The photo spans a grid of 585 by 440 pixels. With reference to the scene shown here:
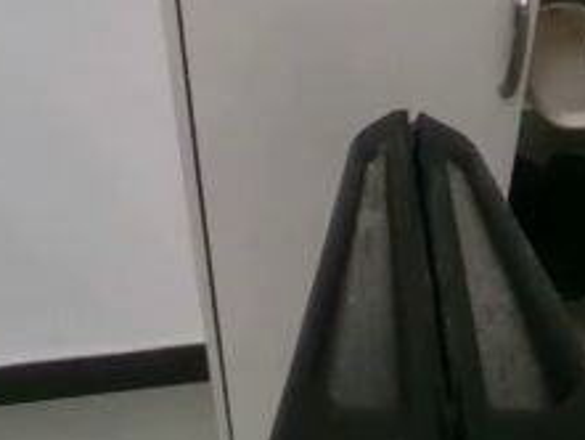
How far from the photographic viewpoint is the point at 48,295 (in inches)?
44.19

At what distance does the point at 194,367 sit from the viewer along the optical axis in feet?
4.013

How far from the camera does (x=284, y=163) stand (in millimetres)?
654

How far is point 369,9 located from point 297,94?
0.080 metres

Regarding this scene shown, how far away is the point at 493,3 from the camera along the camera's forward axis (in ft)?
1.949

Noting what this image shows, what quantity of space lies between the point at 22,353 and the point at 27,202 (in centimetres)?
26.1

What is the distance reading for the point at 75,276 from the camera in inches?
43.62

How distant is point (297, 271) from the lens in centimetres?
73.5

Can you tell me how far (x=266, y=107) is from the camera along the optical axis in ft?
2.026

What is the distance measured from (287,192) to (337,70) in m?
0.113

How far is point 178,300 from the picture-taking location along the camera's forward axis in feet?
3.792

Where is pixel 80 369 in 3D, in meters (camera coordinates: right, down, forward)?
(-0.287, 0.203, 1.207)

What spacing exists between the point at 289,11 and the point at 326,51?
0.138 feet

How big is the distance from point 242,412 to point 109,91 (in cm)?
36.9

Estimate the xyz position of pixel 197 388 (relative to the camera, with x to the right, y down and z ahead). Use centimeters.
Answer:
(-13.2, 23.5, 123.7)

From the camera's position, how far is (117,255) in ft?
3.591

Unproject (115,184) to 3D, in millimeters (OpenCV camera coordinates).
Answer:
(-206, -43, 1023)
